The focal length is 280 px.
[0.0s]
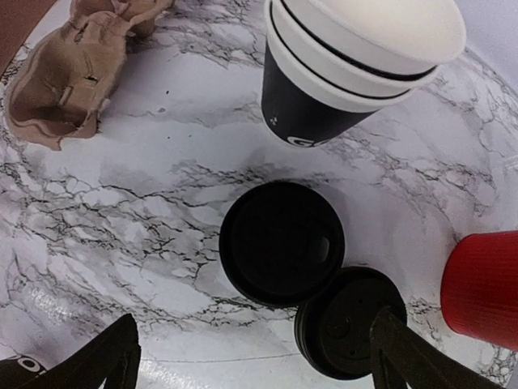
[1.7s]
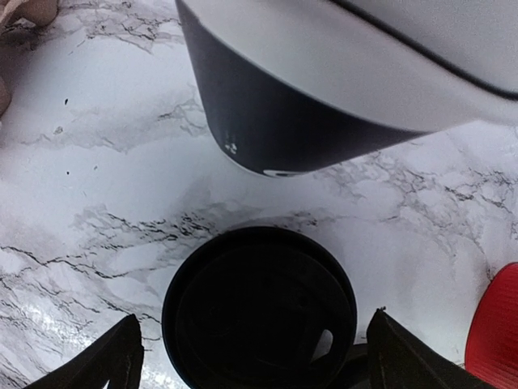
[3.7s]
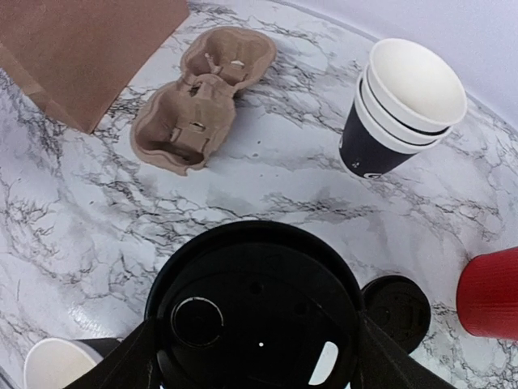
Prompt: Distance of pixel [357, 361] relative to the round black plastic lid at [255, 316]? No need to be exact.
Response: The straight-line distance between the round black plastic lid at [255, 316] and pixel [357, 361] is 43 mm.

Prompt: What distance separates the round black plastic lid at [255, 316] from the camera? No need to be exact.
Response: The range from the camera to the round black plastic lid at [255, 316] is 85 mm.

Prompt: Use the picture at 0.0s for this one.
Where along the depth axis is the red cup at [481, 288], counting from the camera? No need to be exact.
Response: The scene depth at the red cup at [481, 288] is 165 mm.

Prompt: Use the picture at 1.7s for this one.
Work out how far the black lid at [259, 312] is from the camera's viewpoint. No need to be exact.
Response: The black lid at [259, 312] sits 103 mm from the camera.

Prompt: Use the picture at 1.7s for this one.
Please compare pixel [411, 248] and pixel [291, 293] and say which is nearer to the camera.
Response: In the depth comparison of pixel [411, 248] and pixel [291, 293], the closer one is pixel [291, 293].

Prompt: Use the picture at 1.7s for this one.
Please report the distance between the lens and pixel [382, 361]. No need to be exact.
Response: Seen from the camera, pixel [382, 361] lies at a depth of 79 mm.

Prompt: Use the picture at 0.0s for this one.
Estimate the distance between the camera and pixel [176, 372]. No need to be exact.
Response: The camera is separated from pixel [176, 372] by 179 mm.

